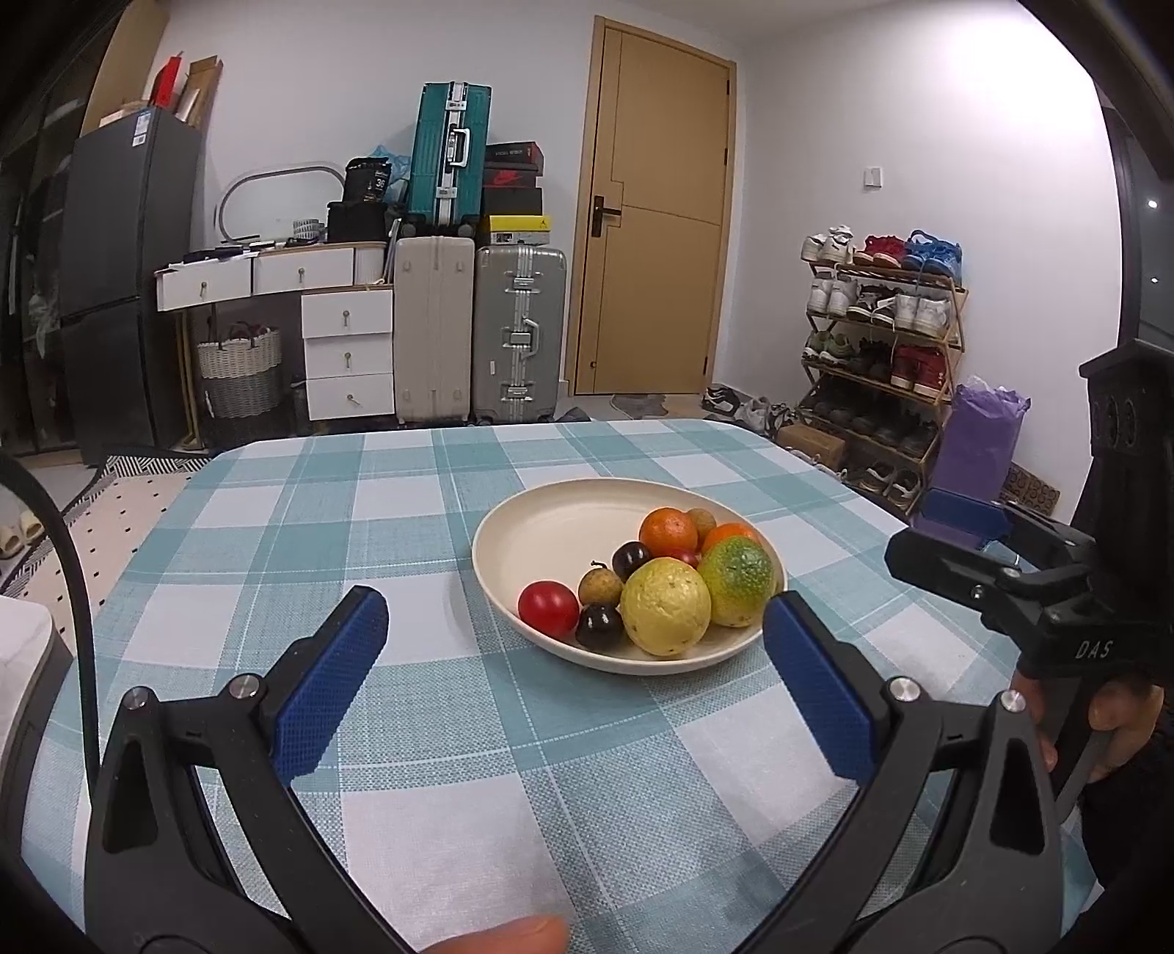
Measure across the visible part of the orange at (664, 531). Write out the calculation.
Real size: about 3.8 cm
Opposite edges: (639, 536), (695, 526)
Apparent size = sqrt((695 - 639)^2 + (536 - 526)^2) = 57 px
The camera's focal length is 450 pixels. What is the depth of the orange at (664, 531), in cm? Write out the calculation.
Depth = focal length * real size / apparent size = 450 * 3.8 / 57 = 30.0 cm
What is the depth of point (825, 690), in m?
0.072
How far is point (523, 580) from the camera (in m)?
0.272
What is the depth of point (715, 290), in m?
2.415
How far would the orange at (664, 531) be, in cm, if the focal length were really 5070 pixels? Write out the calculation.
Depth = focal length * real size / apparent size = 5070 * 3.8 / 57 = 338.0 cm
